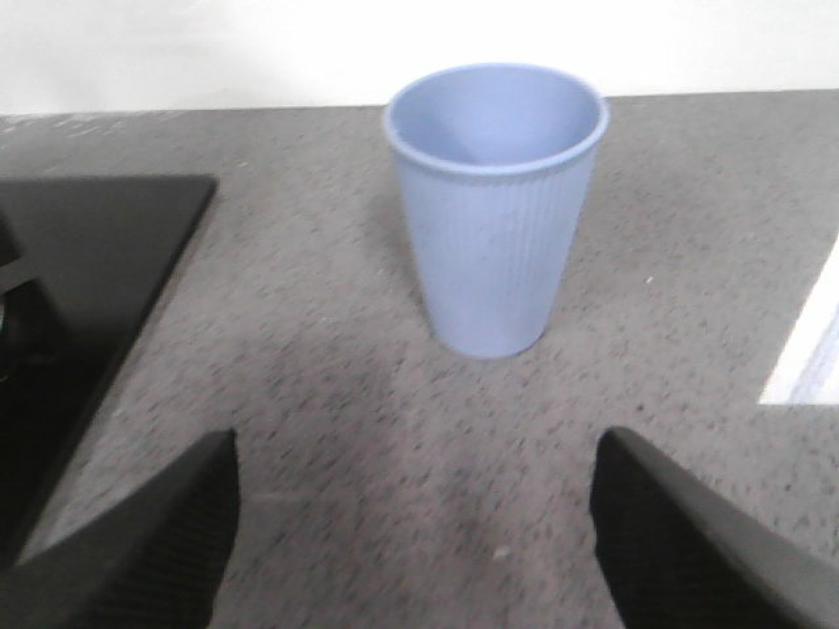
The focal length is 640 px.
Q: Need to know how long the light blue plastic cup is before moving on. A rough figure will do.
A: 119 mm.
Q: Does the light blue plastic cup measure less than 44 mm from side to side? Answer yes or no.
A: No.
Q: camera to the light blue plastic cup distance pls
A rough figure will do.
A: 287 mm.
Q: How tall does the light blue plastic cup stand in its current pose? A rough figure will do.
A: 110 mm.
